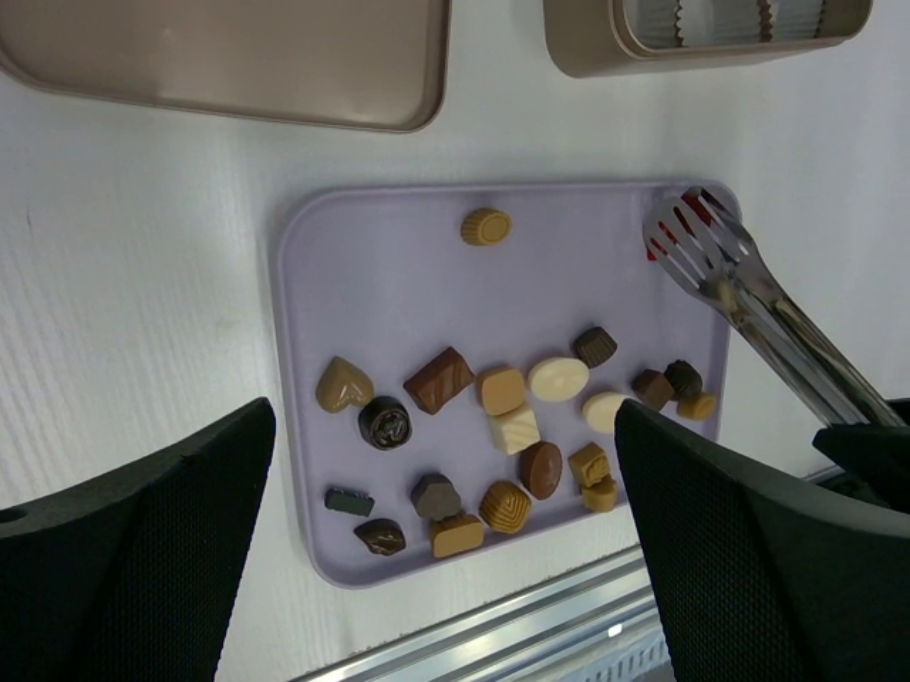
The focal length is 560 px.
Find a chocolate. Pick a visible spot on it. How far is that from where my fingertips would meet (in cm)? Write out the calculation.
Where the fingertips would meet: at (443, 412), depth ~ 14.9 cm
Chocolate: at (447, 375), depth ~ 30.3 cm
Forward = object depth - fingertip depth = 30.3 - 14.9 = 15.4 cm
Right of the fingertips ~ -0.2 cm
Down from the fingertips ~ -0.1 cm
Total distance = sqrt(forward**2 + right**2 + down**2) = sqrt(15.4**2 + (-0.2)**2 + (-0.1)**2) = 15.4 cm
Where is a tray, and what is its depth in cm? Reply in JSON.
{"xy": [380, 284], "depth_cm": 28.9}
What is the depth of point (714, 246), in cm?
31.6
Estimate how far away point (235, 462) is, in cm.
12.2
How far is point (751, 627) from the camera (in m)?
0.083
